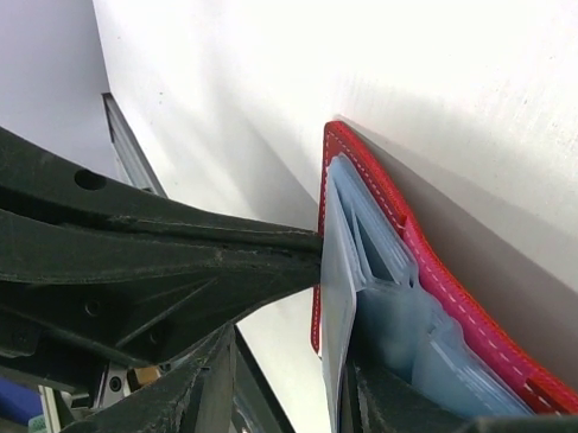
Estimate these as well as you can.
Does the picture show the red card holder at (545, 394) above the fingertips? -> Nope.
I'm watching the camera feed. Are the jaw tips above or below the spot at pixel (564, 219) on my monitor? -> Below.
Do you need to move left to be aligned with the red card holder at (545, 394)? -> Nope.
